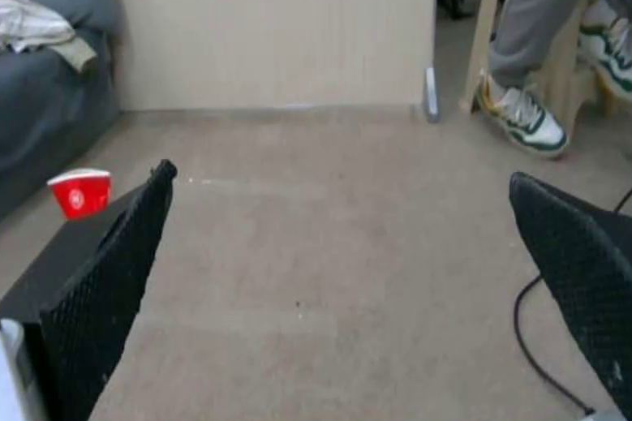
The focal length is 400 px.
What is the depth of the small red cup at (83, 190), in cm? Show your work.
Real span ≈ 13.4 cm
Edges: (59, 203), (110, 177)
Span in pixels = sqrt((110 - 59)^2 + (203 - 177)^2) = 57 px
Depth = focal length * real span / span in pixels = 400 * 13.4 / 57 = 94.0 cm
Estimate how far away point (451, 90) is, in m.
1.482
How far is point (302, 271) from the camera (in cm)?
84.5
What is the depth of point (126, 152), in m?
1.295
